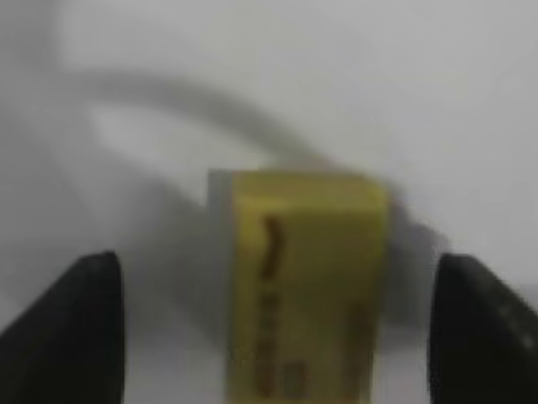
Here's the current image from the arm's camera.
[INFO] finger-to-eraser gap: 1.4 cm
